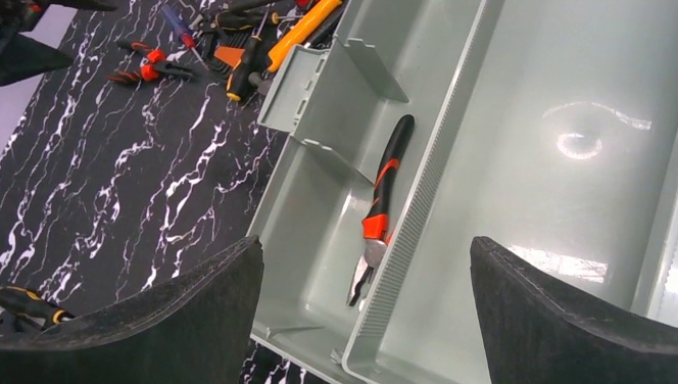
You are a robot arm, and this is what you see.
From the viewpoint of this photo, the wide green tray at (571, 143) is 27 centimetres away.
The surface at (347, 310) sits 43 centimetres from the camera.
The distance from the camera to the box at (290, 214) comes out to 40 centimetres.
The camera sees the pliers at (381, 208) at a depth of 43 centimetres.
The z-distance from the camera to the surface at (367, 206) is 45 centimetres.
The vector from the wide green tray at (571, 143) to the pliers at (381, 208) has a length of 20 centimetres.
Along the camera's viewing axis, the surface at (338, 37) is 40 centimetres out.
